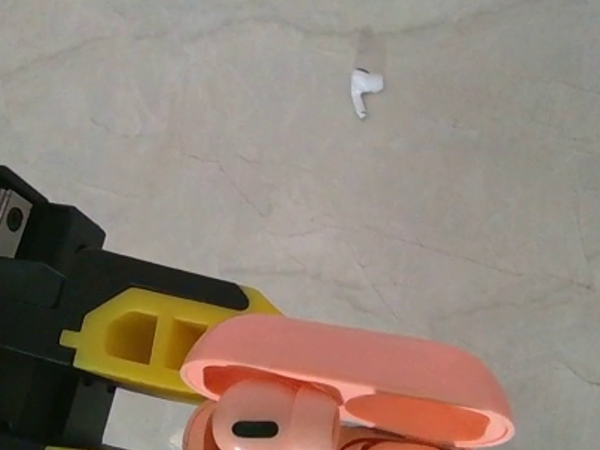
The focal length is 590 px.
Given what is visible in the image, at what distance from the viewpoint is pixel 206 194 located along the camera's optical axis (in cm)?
44.5

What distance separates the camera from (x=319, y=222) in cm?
40.8

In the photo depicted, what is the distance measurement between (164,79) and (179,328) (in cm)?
40.1

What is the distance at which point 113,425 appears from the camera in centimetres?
42.0

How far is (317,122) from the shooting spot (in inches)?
16.89

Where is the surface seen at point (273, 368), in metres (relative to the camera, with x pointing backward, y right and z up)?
(-0.094, -0.004, -0.024)

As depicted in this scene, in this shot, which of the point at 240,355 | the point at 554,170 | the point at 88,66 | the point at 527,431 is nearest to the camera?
the point at 240,355

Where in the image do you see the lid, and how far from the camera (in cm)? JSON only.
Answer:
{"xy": [366, 377], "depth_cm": 9.3}

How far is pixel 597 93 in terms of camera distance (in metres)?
0.372

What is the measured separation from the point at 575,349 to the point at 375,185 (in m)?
0.155

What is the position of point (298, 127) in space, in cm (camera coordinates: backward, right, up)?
(-43.3, -0.2, 7.0)

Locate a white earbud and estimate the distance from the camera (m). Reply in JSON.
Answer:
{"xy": [364, 88], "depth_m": 0.416}

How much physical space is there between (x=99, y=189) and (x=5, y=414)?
1.232ft

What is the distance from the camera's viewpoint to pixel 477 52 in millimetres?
404

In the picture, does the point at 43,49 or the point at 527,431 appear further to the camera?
the point at 43,49

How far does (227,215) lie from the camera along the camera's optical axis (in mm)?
434

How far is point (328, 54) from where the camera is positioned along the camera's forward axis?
44.1cm

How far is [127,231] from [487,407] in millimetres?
406

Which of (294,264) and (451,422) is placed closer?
(451,422)
